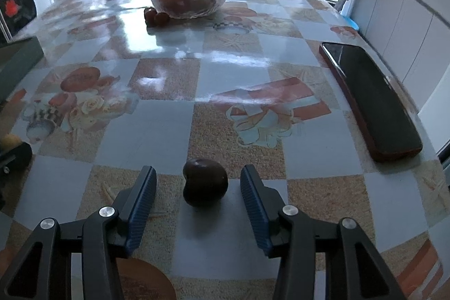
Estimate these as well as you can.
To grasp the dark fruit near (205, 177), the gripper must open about two centimetres.
